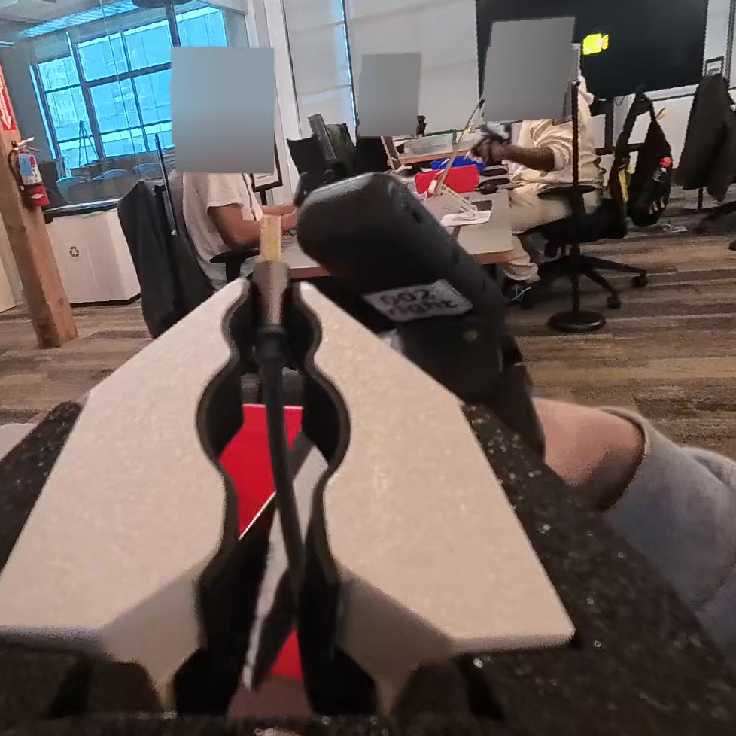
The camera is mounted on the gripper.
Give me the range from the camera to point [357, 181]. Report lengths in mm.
Around 218 mm
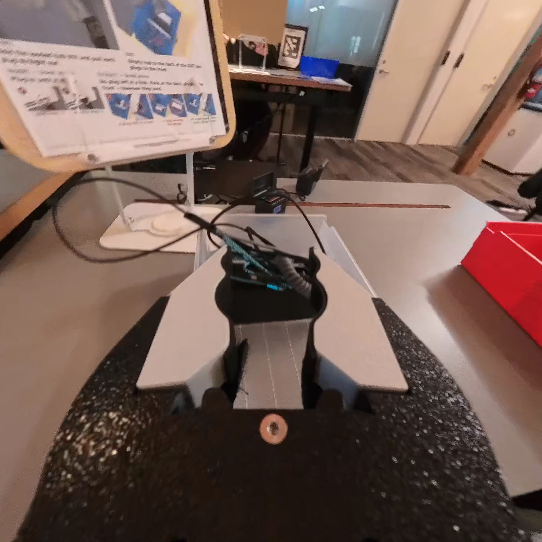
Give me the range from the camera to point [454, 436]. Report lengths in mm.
Around 52 mm
